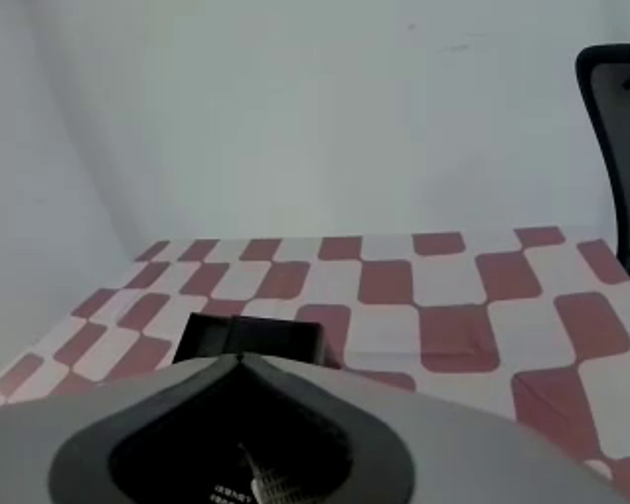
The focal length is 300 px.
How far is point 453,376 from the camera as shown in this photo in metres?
0.261

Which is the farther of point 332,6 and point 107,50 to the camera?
point 107,50

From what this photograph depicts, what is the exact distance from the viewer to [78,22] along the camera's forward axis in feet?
2.513

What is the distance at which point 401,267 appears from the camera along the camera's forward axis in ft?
1.303

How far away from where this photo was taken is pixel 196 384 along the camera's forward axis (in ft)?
0.268

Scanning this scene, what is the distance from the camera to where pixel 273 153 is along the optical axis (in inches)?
38.98

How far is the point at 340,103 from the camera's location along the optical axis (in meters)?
0.860

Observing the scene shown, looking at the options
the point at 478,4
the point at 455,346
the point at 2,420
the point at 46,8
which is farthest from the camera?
the point at 46,8

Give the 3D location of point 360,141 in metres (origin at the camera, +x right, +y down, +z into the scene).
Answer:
(0.153, -0.344, 0.918)

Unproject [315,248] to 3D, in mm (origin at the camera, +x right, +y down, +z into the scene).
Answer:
(0, -6, 476)

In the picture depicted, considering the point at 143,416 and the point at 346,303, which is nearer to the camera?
the point at 143,416

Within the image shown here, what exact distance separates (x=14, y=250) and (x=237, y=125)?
1111 millimetres

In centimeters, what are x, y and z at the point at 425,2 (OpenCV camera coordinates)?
(34.4, -65.6, 65.6)

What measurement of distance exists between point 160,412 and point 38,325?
5.064 feet

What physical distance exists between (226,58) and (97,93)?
0.678 metres

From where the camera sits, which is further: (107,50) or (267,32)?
(107,50)

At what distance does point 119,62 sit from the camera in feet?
2.823

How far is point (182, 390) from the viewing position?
0.249 feet

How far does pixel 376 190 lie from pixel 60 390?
971 mm

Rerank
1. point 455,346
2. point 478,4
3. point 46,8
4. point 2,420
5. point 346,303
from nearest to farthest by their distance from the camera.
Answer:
point 2,420
point 455,346
point 346,303
point 478,4
point 46,8

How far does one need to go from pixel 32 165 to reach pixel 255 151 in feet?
3.477

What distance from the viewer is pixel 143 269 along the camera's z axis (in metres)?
0.520

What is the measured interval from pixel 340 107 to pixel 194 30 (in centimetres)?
56.5
